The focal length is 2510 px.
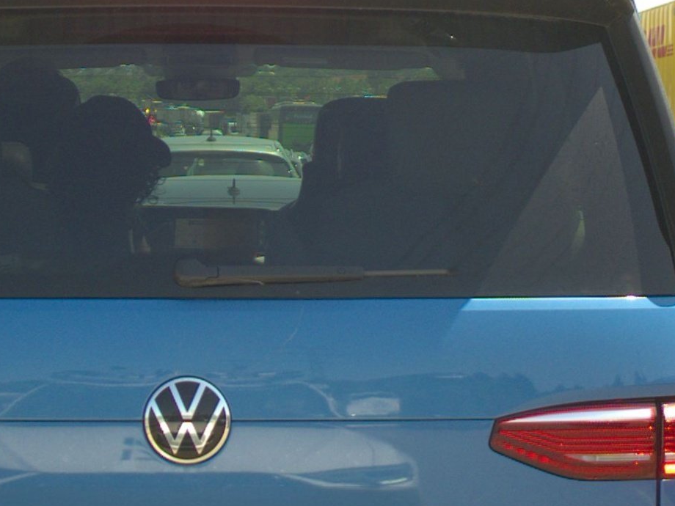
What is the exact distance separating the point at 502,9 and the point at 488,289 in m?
0.45

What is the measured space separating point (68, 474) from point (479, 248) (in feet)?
2.32

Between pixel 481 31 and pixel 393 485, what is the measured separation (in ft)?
2.29

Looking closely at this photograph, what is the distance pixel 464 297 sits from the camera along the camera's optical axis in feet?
12.6

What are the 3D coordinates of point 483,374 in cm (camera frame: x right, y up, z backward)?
(22, -18, -381)

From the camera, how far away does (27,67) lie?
3.89 meters

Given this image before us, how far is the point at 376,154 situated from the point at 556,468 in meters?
0.60

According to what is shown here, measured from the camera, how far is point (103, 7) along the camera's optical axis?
3.81m

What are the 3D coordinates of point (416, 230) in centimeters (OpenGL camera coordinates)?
(13, 4, -402)

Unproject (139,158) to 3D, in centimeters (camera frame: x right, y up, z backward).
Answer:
(-33, 16, -418)

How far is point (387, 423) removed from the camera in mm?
3798

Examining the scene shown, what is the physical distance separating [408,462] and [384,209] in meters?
0.41

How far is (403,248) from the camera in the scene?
3904mm

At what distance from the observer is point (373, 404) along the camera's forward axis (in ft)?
12.3

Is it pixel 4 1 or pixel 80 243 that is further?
pixel 80 243

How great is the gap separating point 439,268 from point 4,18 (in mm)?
780

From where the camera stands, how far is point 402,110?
386 centimetres

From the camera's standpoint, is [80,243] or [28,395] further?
[80,243]

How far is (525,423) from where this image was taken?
3786 millimetres

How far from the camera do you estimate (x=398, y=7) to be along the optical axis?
12.3 feet
